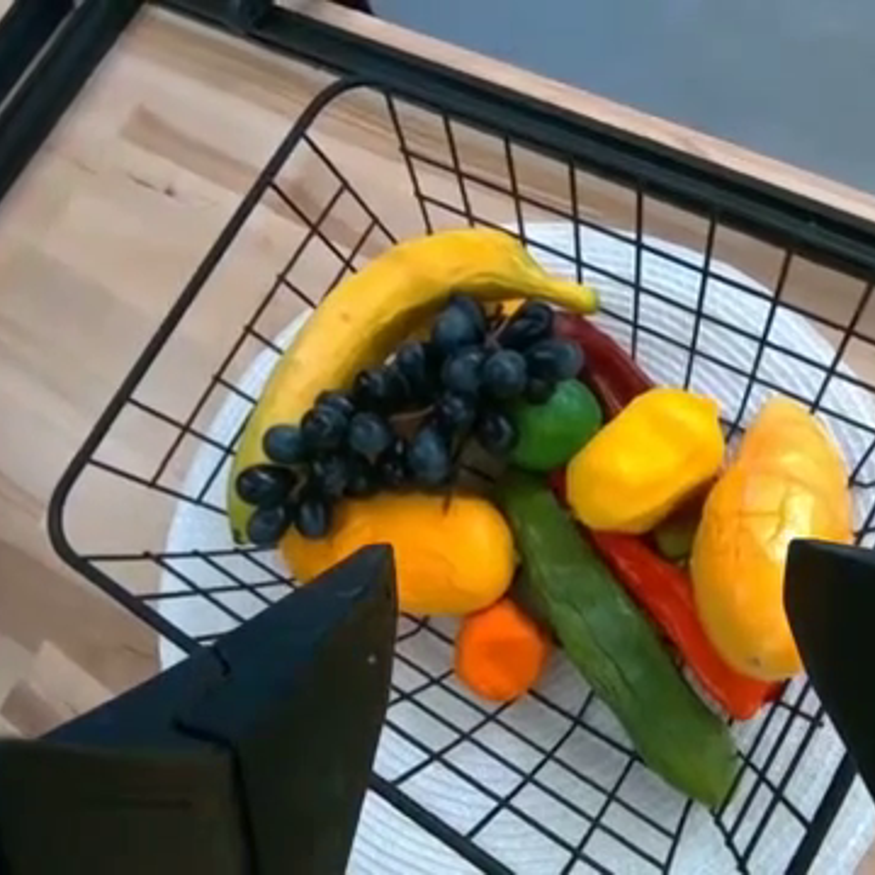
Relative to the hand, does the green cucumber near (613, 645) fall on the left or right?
right
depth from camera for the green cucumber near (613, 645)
32.3 centimetres
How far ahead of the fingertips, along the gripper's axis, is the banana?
24.5 centimetres
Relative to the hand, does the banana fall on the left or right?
left
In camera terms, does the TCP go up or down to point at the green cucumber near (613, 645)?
down
